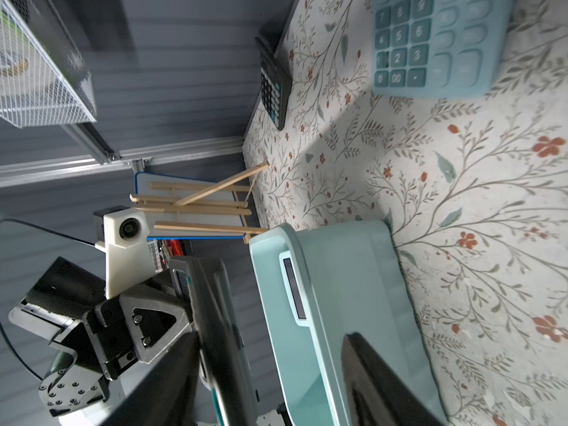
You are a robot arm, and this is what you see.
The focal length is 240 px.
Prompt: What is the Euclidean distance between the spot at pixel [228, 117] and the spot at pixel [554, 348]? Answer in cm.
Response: 78.2 cm

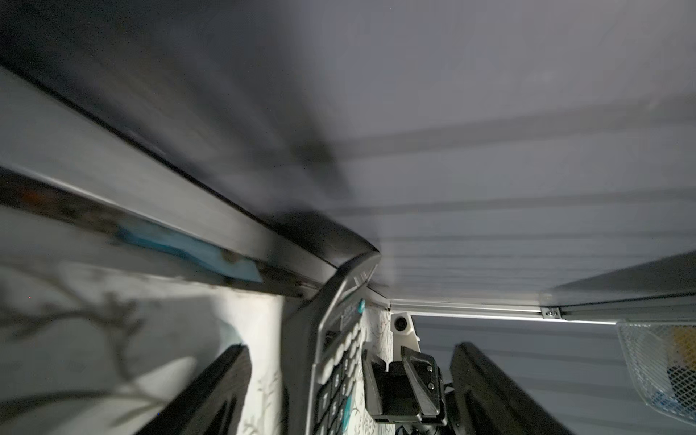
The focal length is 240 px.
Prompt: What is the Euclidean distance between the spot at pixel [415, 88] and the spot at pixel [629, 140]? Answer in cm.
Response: 5.9 cm

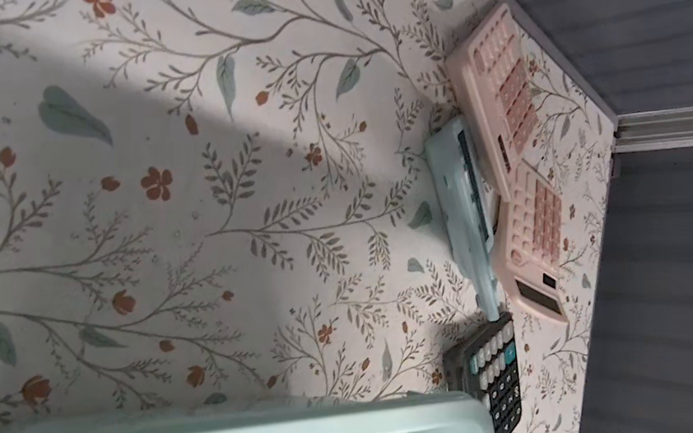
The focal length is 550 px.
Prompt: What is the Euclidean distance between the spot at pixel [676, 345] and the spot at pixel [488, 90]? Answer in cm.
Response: 47.3 cm

